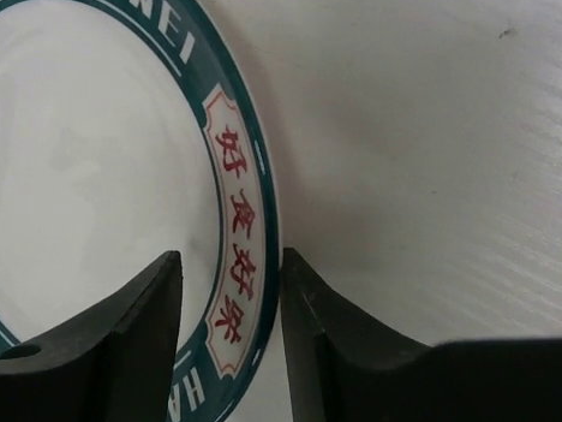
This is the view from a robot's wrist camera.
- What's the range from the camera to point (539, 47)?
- 11 centimetres.
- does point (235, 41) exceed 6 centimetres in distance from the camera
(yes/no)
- Yes.
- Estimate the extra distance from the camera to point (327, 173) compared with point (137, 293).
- 4 centimetres.
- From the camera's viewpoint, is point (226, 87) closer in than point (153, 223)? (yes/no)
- Yes.
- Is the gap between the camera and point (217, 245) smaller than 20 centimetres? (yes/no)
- Yes.
